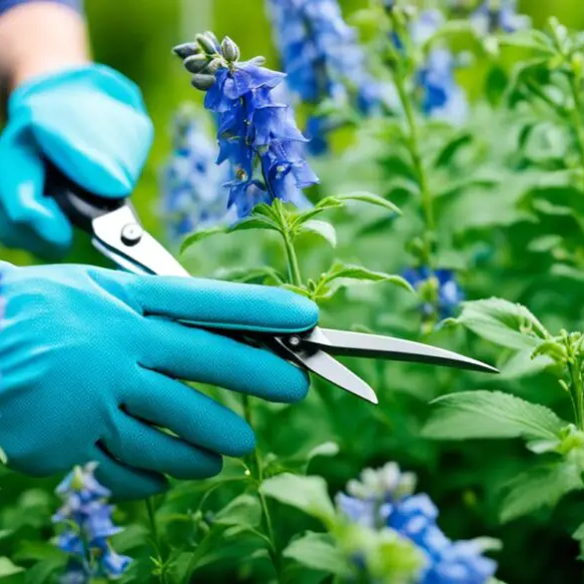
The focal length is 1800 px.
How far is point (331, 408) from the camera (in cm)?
99.6
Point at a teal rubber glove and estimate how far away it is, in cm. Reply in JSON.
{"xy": [105, 364], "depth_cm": 86.4}
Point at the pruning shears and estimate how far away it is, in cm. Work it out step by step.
Location: (297, 349)
Edge pixels: (47, 191), (497, 371)
Span in the image = √((497 - 47)² + (371 - 191)²) = 485 px
Physical span ≈ 25.0 cm
Distance from the camera = focal length · physical span / span in the image = 1800 · 25.0 / 485 = 92.8 cm
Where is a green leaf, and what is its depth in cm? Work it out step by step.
Location: (490, 417)
Edge pixels: (430, 416), (566, 422)
Span in the image = √((566 - 430)² + (422 - 416)²) = 136 px
Physical span ≈ 6.2 cm
Distance from the camera = focal length · physical span / span in the image = 1800 · 6.2 / 136 = 82.1 cm
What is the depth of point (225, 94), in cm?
79.2
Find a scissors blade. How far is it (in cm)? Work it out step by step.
Location: (390, 349)
Edge pixels: (302, 337), (498, 372)
Span in the image = √((498 - 302)² + (372 - 337)²) = 199 px
Physical span ≈ 9.1 cm
Distance from the camera = focal length · physical span / span in the image = 1800 · 9.1 / 199 = 82.3 cm
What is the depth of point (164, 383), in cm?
87.5
